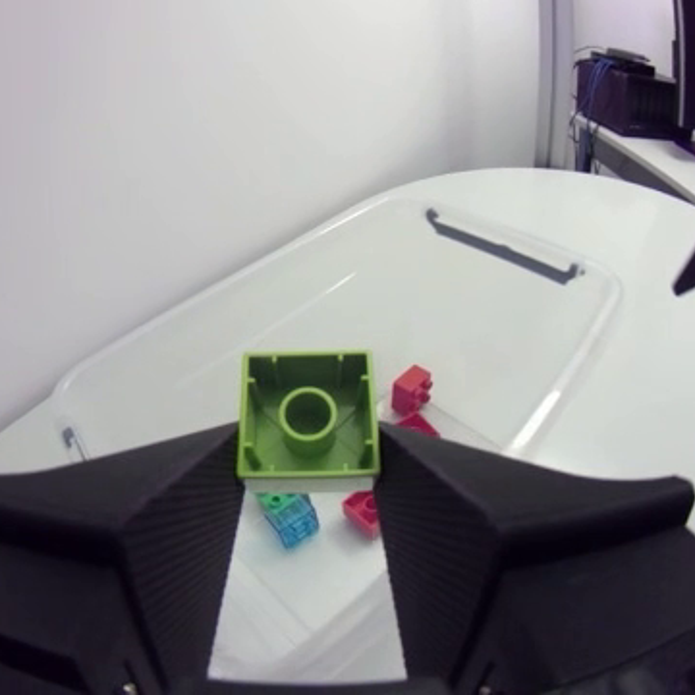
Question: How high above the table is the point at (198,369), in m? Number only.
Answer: 0.141

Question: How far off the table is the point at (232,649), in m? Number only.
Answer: 0.000

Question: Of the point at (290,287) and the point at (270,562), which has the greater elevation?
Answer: point at (290,287)

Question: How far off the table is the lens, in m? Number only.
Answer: 0.313

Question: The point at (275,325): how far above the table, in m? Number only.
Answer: 0.137

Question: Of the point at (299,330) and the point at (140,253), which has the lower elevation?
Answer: point at (140,253)

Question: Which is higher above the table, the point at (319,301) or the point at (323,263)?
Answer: point at (323,263)

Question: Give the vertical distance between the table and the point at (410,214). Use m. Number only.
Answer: 0.168

